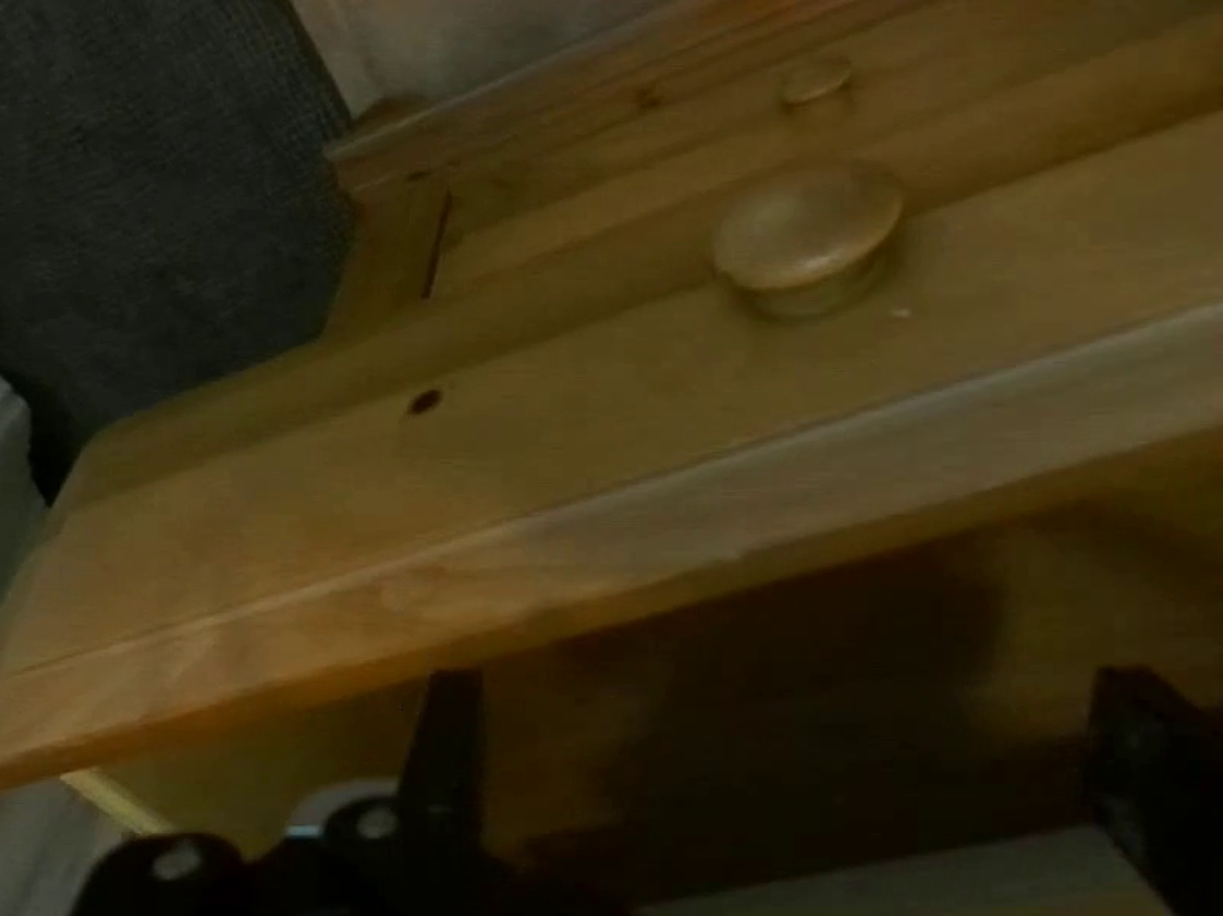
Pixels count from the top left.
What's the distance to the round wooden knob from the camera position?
251 millimeters

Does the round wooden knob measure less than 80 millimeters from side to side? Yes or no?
yes

